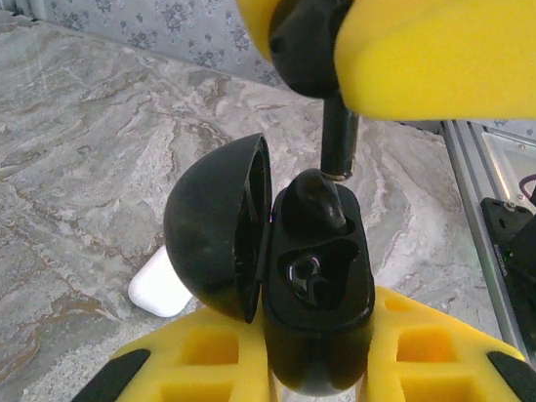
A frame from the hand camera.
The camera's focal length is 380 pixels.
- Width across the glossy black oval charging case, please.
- Around 0.045 m
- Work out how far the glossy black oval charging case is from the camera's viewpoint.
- Around 0.073 m
